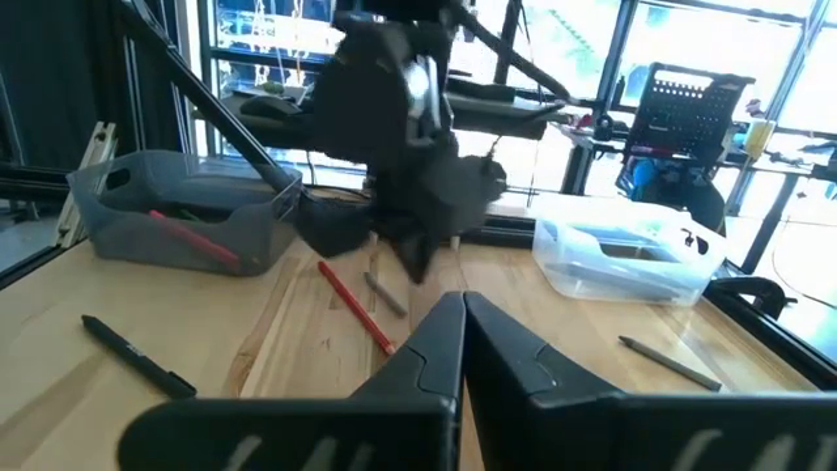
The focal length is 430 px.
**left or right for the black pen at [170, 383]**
left

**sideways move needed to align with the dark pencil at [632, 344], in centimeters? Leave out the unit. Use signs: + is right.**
+18.6

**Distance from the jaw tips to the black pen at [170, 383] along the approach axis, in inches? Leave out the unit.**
5.2

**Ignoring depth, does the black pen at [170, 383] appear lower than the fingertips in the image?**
yes

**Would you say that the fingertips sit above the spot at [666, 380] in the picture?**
yes

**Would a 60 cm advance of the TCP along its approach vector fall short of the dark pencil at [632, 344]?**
no

